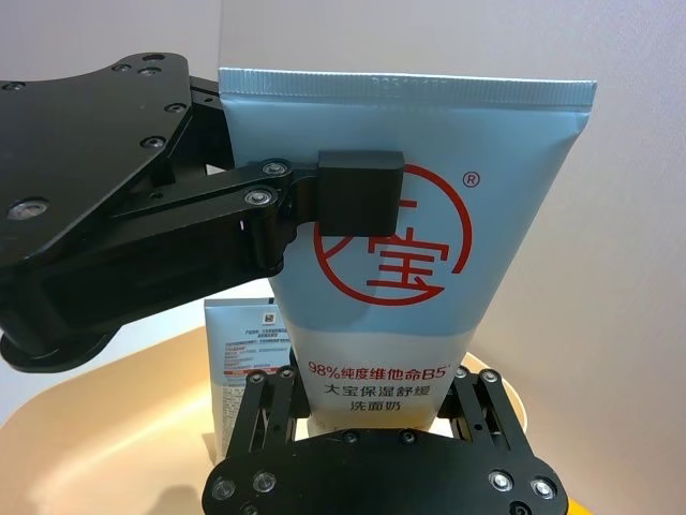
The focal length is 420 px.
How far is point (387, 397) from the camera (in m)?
0.133
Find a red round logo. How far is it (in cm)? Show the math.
Pixel: (401, 262)
Opposite edges: (335, 287), (463, 202)
Size in the image = sqrt((463 - 335)^2 + (287 - 202)^2) = 154 px
Real size: about 3.7 cm
Depth = focal length * real size / size in the image = 420 * 3.7 / 154 = 10.1 cm
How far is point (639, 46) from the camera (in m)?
0.273
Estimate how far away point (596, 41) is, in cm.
28.8
